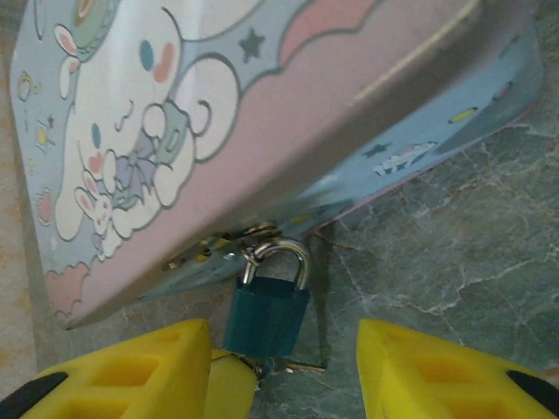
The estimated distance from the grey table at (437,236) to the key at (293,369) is 3 in.
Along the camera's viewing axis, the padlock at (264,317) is 4 in out.
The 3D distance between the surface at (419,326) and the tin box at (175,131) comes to 4 in.
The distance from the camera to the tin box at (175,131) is 3 in.
